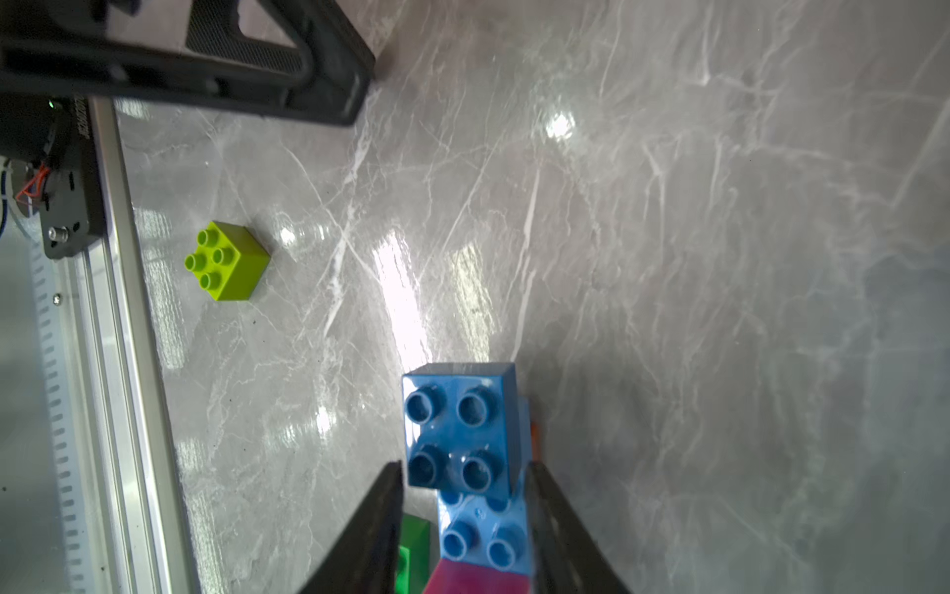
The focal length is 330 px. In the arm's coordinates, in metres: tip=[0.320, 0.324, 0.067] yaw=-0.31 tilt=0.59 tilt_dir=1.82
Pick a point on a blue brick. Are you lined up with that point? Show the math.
Blue brick: pixel (460, 399)
Going straight down, the gripper lands at: (466, 480)
Error right in the image: about 0.000 m
Error up in the image: about 0.023 m
Image right, in the arm's axes = (cos(yaw), sin(yaw)) = (cos(-0.31), sin(-0.31)) = (0.952, -0.305)
Image up, in the arm's axes = (-sin(yaw), cos(yaw)) = (0.305, 0.952)
Move = error right * image right + error up * image up = 0.000 * (0.952, -0.305) + 0.023 * (0.305, 0.952) = (0.007, 0.022) m
Goal = tip + move = (0.320, 0.324) + (0.007, 0.022) = (0.327, 0.346) m
Length of the move = sqrt(0.007^2 + 0.022^2) = 0.023 m
Lined up (within 0.02 m)? 0.023 >= 0.02, so no
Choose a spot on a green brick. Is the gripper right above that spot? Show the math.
Green brick: pixel (229, 261)
Going straight down, the gripper lands at: (466, 480)
Error right in the image: about -0.152 m
Error up in the image: about 0.067 m
Image right, in the arm's axes = (cos(yaw), sin(yaw)) = (cos(-0.31), sin(-0.31)) = (0.952, -0.305)
Image up, in the arm's axes = (-sin(yaw), cos(yaw)) = (0.305, 0.952)
Move = error right * image right + error up * image up = -0.152 * (0.952, -0.305) + 0.067 * (0.305, 0.952) = (-0.124, 0.110) m
Goal = tip + move = (0.320, 0.324) + (-0.124, 0.110) = (0.196, 0.434) m
Length of the move = sqrt((-0.124)^2 + 0.110^2) = 0.166 m
Lined up (within 0.02 m)? 0.166 >= 0.02, so no
